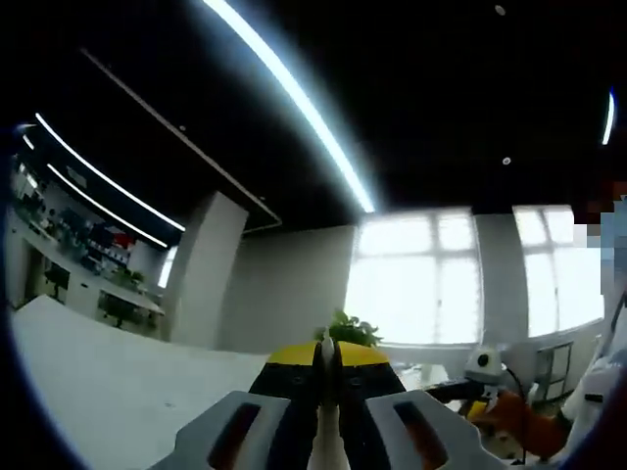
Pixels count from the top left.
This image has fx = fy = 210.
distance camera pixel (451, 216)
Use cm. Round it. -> 247 centimetres
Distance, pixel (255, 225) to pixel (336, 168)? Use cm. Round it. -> 211 centimetres
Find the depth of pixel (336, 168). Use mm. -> 2437 millimetres
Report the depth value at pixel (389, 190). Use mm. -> 2772 millimetres
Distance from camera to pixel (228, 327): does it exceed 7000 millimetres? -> no
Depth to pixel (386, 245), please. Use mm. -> 2728 millimetres
